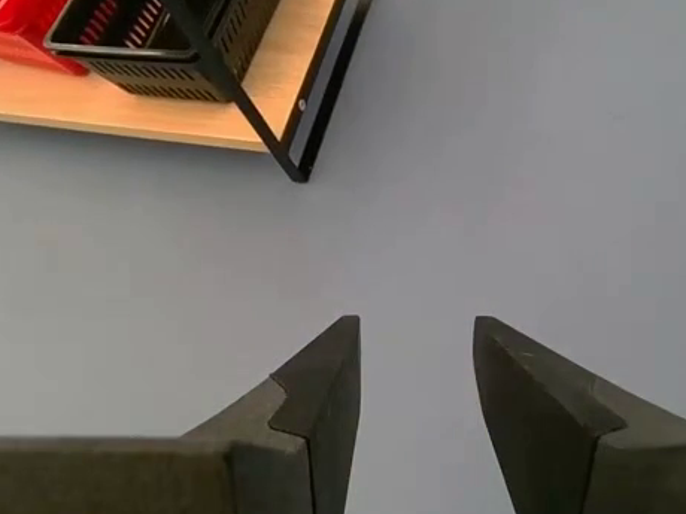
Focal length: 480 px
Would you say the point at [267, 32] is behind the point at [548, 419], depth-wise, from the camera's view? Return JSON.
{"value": true}
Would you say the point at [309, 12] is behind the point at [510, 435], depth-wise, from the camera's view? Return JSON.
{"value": true}
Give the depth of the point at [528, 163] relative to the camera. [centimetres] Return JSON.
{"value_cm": 29.5}
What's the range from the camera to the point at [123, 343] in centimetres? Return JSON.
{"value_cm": 32.7}
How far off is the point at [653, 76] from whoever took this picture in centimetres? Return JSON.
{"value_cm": 29.4}
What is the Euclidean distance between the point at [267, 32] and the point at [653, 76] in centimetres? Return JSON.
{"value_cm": 25.6}
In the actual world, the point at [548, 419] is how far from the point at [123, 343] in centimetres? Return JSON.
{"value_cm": 31.5}
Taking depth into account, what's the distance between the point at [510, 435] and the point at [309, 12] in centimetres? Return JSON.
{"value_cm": 32.5}
